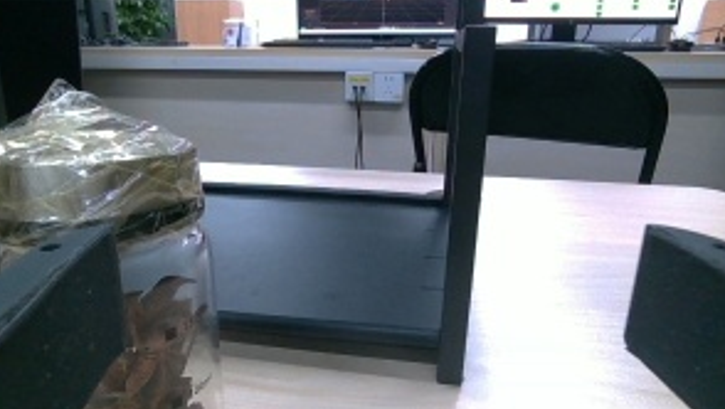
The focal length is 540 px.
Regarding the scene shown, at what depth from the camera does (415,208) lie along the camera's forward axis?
46.0cm

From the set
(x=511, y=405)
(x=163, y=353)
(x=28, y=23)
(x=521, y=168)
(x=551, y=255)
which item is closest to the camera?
(x=163, y=353)

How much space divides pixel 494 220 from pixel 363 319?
0.250 metres

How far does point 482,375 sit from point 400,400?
45mm

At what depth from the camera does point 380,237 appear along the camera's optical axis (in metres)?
0.393

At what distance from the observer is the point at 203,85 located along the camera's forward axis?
1817 mm

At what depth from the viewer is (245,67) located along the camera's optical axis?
5.808 feet

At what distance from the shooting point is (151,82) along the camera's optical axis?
6.030 ft

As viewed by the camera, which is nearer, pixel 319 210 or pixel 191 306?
pixel 191 306

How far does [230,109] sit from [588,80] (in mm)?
1191

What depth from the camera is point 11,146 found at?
0.144 meters

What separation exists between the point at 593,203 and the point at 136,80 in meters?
1.702

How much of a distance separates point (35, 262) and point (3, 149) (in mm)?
91

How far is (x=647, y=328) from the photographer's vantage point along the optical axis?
95 mm

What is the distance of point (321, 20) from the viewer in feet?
6.731

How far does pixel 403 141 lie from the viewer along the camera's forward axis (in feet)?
5.855

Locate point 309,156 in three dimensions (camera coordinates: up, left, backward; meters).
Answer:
(0.164, 0.183, -1.835)

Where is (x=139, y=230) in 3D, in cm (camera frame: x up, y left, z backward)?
(-0.7, 6.2, -14.6)

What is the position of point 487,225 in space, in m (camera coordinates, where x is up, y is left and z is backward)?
(-0.018, -0.107, -0.474)

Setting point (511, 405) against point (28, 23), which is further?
point (28, 23)

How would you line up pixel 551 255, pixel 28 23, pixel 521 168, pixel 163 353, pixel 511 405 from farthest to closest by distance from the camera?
1. pixel 521 168
2. pixel 28 23
3. pixel 551 255
4. pixel 511 405
5. pixel 163 353

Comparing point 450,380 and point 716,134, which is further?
point 716,134

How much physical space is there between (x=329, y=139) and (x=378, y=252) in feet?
4.835
